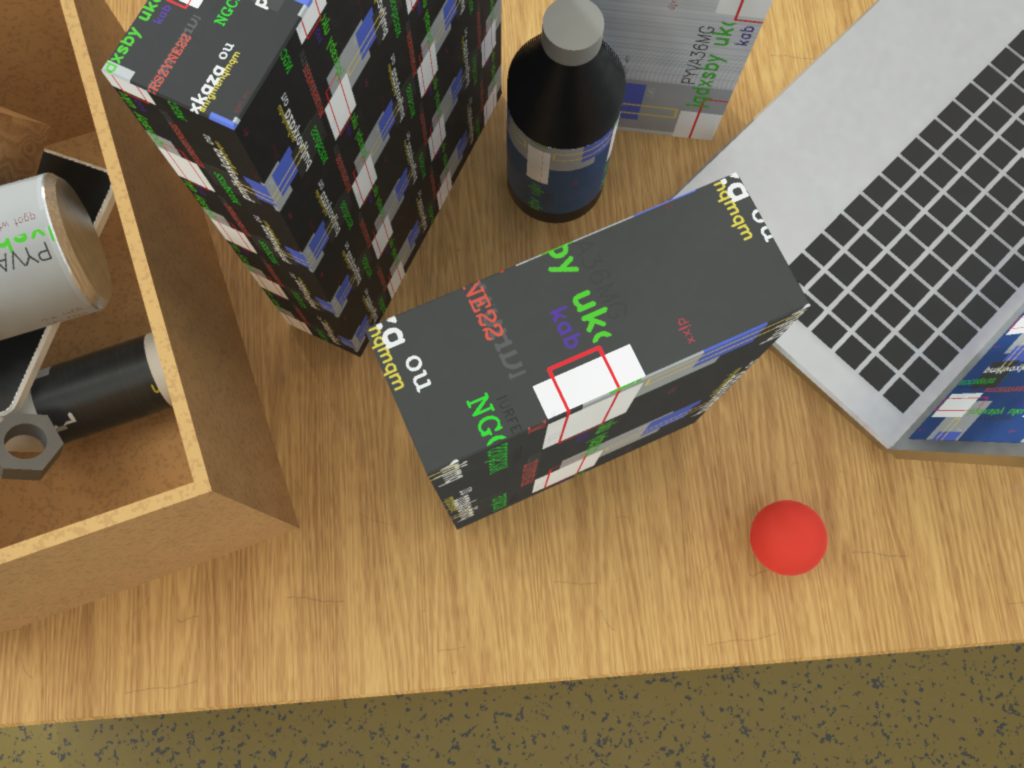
Farther one, the box located at 587,348 or the ball located at 788,537? Reply in plain English.
In terms of distance to the camera, between the box located at 587,348 and the ball located at 788,537 the larger belongs to the ball.
How far off is pixel 935,178 from the bottle located at 562,114? Reply in plain English.
Taking depth into account, the bottle located at 562,114 and pixel 935,178 are 10.7 inches apart.
Between the nut located at 33,429 and pixel 507,476, which is nearer the lens? Reply in plain English.
Between pixel 507,476 and the nut located at 33,429, the one closer to the camera is pixel 507,476.
